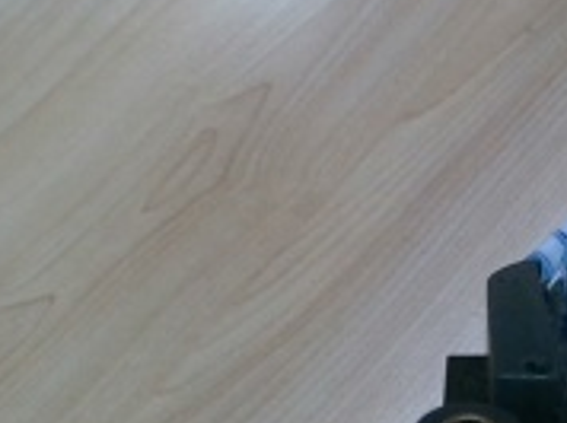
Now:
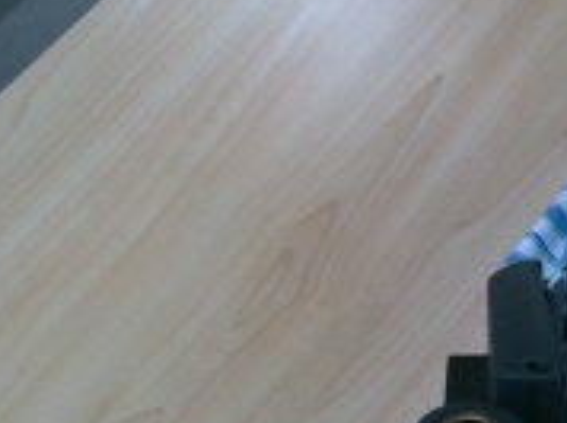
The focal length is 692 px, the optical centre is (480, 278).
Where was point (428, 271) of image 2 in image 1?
[370, 161]
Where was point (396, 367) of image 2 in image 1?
[330, 260]
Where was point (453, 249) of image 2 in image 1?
[399, 139]
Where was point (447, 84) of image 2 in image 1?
out of view
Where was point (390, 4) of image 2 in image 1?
out of view
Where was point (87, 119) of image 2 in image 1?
out of view
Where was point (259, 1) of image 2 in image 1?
out of view
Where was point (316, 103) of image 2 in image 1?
out of view
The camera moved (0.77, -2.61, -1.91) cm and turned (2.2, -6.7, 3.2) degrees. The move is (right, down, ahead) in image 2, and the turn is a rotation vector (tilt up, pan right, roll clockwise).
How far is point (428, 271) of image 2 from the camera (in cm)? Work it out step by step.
Same point in image 1: (370, 161)
Lens distortion: small
Corrected for the turn = (370, 161) rotated by (-2.2, 6.7, -3.2) degrees = (447, 193)
Disparity in y = 193 - 271 = -78 px
Pixels from centre = 193 - 278 = -85 px
Depth = (focal length · move down - pixels from centre · move ahead) / disparity = (692 · (-2.61) - (-85) · (-1.91)) / (-78) = (-1806.12 - 162.35) / (-78) = -1968.47 / (-78) = 25.2 cm
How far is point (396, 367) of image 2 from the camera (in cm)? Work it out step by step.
Same point in image 1: (330, 260)
Lens distortion: small
Corrected for the turn = (330, 260) rotated by (-2.2, 6.7, -3.2) degrees = (413, 293)
Disparity in y = 293 - 367 = -74 px
Pixels from centre = 293 - 278 = 15 px
Depth = (focal length · move down - pixels from centre · move ahead) / disparity = (692 · (-2.61) - 15 · (-1.91)) / (-74) = (-1806.12 - (-28.65)) / (-74) = -1777.47 / (-74) = 24.0 cm
